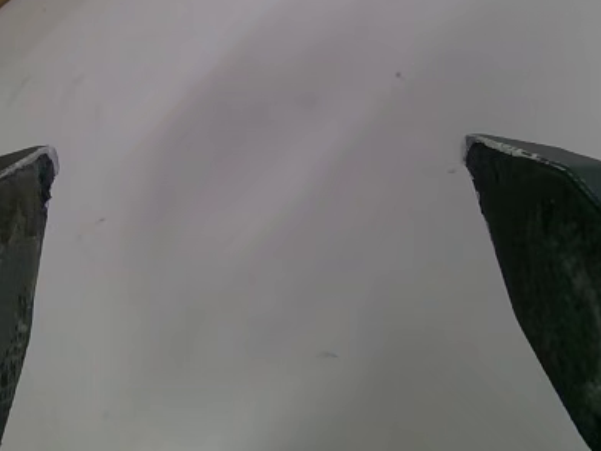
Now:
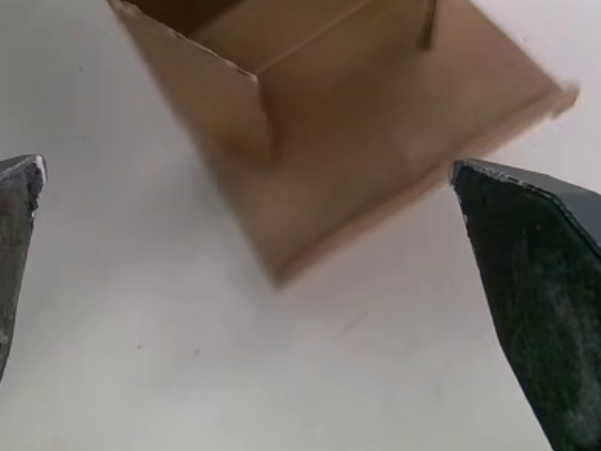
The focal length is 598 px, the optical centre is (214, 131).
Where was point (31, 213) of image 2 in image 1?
on the gripper
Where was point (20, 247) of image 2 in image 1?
on the gripper
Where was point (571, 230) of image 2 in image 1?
on the gripper
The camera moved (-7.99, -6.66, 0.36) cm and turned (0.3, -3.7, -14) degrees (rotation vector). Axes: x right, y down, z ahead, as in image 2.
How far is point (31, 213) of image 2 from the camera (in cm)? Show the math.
Match in image 1: it moves with the camera, so can't triangulate
Depth ≈ 9.9 cm
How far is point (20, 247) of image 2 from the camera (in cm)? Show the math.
Match in image 1: it moves with the camera, so can't triangulate
Depth ≈ 9.1 cm
